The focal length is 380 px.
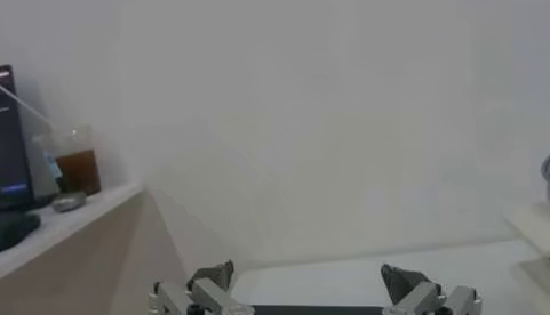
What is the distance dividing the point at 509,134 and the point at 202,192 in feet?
1.81

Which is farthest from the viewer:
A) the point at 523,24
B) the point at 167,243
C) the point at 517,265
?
the point at 167,243

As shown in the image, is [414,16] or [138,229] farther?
[138,229]

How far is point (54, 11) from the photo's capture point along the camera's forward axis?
0.71m

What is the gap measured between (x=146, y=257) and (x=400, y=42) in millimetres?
630

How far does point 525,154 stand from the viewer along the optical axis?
23.95 inches

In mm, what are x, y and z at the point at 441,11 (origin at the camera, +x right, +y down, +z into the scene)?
(266, -231, 595)

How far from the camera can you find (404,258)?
2.112ft

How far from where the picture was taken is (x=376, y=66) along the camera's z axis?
0.63 metres

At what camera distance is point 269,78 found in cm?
66.3

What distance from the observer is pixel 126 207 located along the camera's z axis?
75.8 cm

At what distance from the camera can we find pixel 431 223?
25.79 inches

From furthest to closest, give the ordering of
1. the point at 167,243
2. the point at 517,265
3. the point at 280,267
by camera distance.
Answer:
1. the point at 167,243
2. the point at 280,267
3. the point at 517,265

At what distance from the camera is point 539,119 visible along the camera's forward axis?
59.5 cm

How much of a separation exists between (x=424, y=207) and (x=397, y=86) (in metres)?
0.22

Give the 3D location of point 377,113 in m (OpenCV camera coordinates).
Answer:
(0.177, -0.075, 0.640)

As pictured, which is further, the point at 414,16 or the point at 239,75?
the point at 239,75

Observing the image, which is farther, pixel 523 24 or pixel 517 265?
pixel 523 24

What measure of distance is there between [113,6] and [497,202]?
2.482 ft

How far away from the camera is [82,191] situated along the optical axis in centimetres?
70.2

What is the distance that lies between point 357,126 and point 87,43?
51.1 cm

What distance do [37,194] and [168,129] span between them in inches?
11.12

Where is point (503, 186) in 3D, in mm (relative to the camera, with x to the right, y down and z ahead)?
(394, 50, 623)
